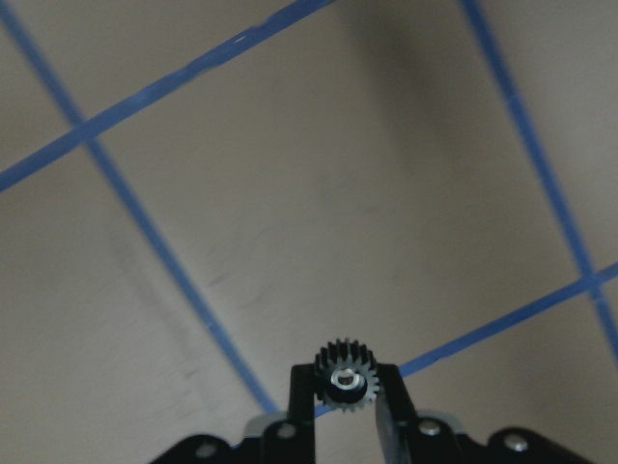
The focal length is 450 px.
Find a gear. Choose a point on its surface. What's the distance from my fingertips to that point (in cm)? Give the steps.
Where the fingertips would meet: at (344, 393), depth ≈ 16.0 cm
Gear: at (349, 382), depth ≈ 14.2 cm
Ahead = object depth − fingertip depth = 14.2 − 16.0 = -1.8 cm
Right of the fingertips ≈ 0.0 cm
Down from the fingertips ≈ -1.0 cm
Distance = √(ahead² + right² + down²) = √((-1.8)² + 0.0² + (-1.0)²) = 2.1 cm
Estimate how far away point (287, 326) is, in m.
0.302
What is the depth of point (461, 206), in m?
0.284
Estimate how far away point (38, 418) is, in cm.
31.4
